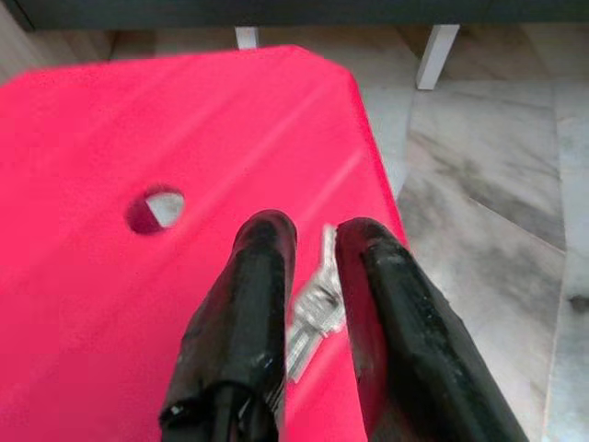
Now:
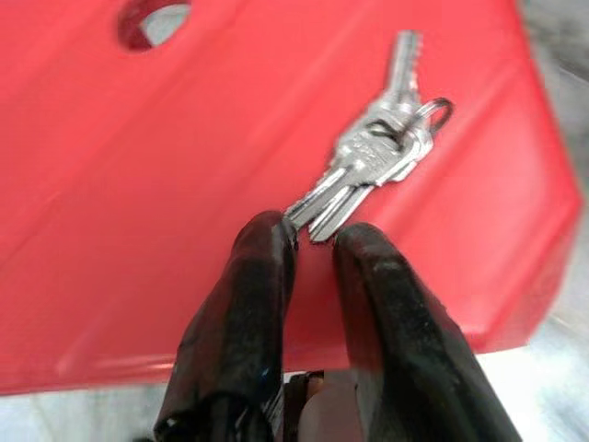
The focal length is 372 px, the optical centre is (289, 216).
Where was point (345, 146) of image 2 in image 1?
[298, 308]
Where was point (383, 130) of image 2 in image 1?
[323, 297]
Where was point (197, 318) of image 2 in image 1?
on the gripper
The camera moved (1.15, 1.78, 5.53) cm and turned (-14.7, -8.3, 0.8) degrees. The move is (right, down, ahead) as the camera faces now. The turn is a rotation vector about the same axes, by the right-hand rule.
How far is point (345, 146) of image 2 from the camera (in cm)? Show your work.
Same point in image 1: (298, 308)
Lens distortion: small
Without the rotation = (298, 308) rotated by (14.7, 8.3, -0.8) degrees = (352, 211)
Parallax in y = 211 - 146 = 65 px
Pixels from centre = 211 - 216 = -5 px
Depth = (focal length · move down - pixels from centre · move ahead) / parallax = (372 · 1.78 - (-5) · 5.53) / 65 = (662.16 - (-27.65)) / 65 = 689.81 / 65 = 10.6 cm
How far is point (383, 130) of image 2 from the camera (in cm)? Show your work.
Same point in image 1: (323, 297)
Lens distortion: small
Without the rotation = (323, 297) rotated by (14.7, 8.3, -0.8) degrees = (378, 200)
Parallax in y = 200 - 130 = 70 px
Pixels from centre = 200 - 216 = -16 px
Depth = (focal length · move down - pixels from centre · move ahead) / parallax = (372 · 1.78 - (-16) · 5.53) / 70 = (662.16 - (-88.48)) / 70 = 750.64 / 70 = 10.7 cm
